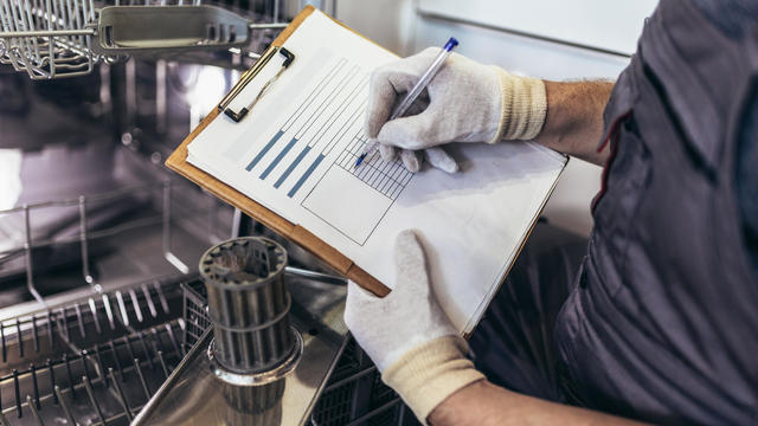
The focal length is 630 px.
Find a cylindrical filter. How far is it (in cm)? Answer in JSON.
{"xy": [248, 304], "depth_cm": 44.5}
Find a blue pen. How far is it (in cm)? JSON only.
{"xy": [415, 91], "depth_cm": 58.1}
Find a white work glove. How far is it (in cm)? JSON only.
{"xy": [450, 107], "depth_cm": 58.2}
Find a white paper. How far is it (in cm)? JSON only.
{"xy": [377, 192], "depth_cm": 57.2}
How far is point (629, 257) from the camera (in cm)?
49.8
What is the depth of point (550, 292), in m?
0.75
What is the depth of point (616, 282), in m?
0.51
